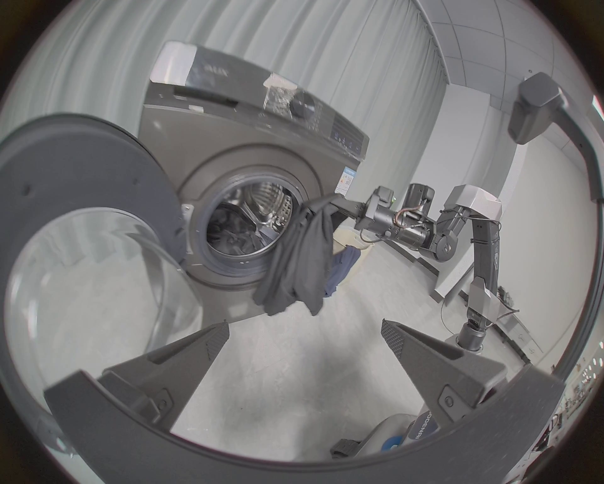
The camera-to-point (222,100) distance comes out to 8.4 inches.
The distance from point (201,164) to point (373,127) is 56.0 inches.
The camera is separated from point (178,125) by 7.9 inches.
